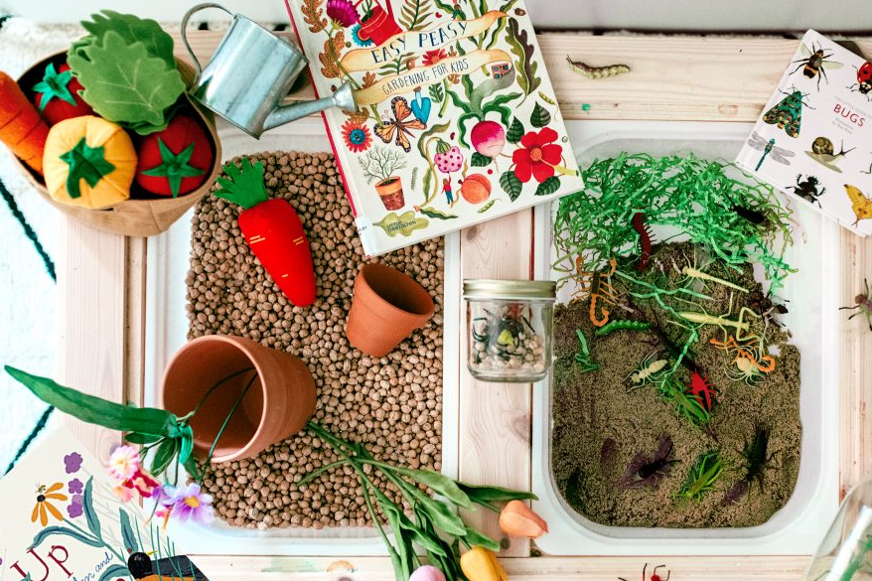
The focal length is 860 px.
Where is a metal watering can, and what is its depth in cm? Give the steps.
Location: (254, 77)
Edges: (181, 33), (354, 108)
Apparent span = √((354 − 181)² + (108 − 33)²) = 189 px
Physical span ≈ 16.7 cm
Distance from the camera = focal length × physical span / apparent span = 860 × 16.7 / 189 = 76.0 cm
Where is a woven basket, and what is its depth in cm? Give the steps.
Location: (139, 200)
Edges: (20, 83), (195, 204)
Apparent span = √((195 − 20)² + (204 − 83)²) = 213 px
Physical span ≈ 18.7 cm
Distance from the camera = focal length × physical span / apparent span = 860 × 18.7 / 213 = 75.5 cm
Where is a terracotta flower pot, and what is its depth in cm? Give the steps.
Location: (258, 403)
Edges: (163, 380), (316, 407)
Apparent span = √((316 − 163)² + (407 − 380)²) = 155 px
Physical span ≈ 14.0 cm
Distance from the camera = focal length × physical span / apparent span = 860 × 14.0 / 155 = 77.7 cm
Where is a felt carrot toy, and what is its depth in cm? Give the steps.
Location: (271, 230)
Edges: (232, 162), (311, 303)
Apparent span = √((311 − 232)² + (303 − 162)²) = 162 px
Physical span ≈ 15.2 cm
Distance from the camera = focal length × physical span / apparent span = 860 × 15.2 / 162 = 80.7 cm
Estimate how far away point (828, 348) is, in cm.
85.5
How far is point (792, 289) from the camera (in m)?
0.896
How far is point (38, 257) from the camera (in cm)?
103.5
